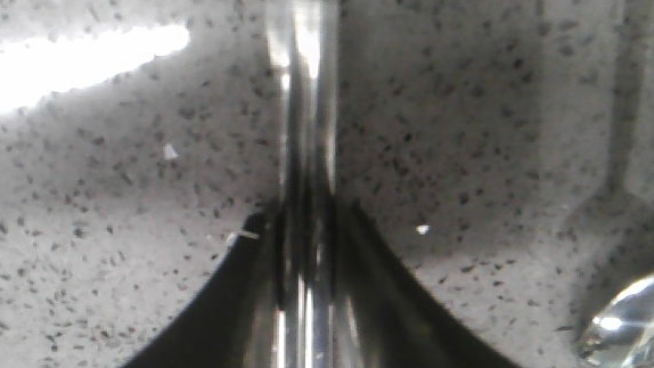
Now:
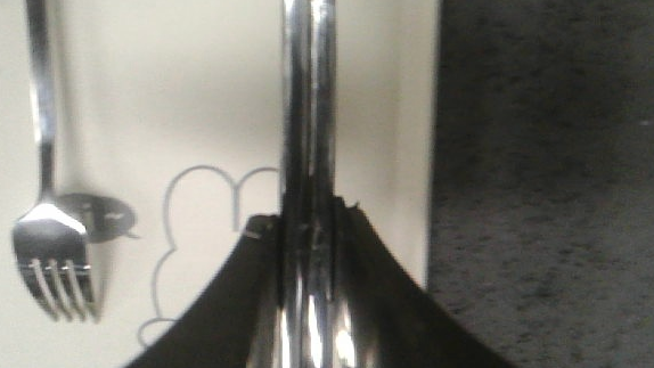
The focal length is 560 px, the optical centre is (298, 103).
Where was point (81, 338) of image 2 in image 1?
out of view
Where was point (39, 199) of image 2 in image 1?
out of view
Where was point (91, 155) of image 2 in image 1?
out of view
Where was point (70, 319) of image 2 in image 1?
out of view
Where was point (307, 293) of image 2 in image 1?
moved
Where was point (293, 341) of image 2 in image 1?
moved
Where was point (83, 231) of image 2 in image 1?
out of view
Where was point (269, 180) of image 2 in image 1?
out of view
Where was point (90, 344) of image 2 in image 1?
out of view
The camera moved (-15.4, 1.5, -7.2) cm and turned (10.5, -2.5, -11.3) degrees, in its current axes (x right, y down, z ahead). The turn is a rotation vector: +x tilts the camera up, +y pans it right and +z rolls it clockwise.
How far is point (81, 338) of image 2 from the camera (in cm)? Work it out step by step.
In image 1: out of view, so can't triangulate
Estimated depth: about 20.1 cm
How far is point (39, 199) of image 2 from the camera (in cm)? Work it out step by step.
In image 1: out of view, so can't triangulate
Estimated depth: about 19.3 cm
